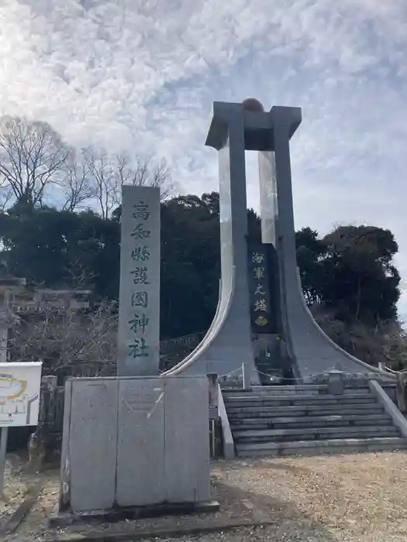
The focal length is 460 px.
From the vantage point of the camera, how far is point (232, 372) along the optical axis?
1333 cm

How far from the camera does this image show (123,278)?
5.57 m

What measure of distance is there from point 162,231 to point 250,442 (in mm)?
16959

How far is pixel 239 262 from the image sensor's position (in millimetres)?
15406

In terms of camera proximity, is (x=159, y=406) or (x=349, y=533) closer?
(x=349, y=533)

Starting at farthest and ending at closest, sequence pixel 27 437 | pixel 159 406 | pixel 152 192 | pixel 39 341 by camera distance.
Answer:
pixel 39 341 > pixel 27 437 > pixel 152 192 > pixel 159 406

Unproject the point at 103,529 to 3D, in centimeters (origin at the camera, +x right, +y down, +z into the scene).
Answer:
(-92, 237, 420)

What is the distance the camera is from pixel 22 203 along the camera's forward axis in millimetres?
23047

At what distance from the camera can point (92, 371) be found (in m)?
13.1

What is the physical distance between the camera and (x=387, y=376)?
12531 millimetres

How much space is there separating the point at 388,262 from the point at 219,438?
67.0 feet

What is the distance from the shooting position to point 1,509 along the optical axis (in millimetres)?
4902

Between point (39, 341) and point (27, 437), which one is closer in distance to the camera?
point (27, 437)

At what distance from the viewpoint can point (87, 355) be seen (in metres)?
12.6

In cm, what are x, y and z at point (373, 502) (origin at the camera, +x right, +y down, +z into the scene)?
(186, 255, 502)

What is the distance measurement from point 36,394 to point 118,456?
4.71 ft

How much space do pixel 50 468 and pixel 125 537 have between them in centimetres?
358

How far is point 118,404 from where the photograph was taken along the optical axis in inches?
190

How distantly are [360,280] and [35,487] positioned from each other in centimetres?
2182

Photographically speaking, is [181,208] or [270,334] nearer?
[270,334]

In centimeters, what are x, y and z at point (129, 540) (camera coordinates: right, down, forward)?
(-65, 235, 399)

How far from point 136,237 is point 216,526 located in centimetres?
331

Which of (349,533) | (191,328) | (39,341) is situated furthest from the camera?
(191,328)
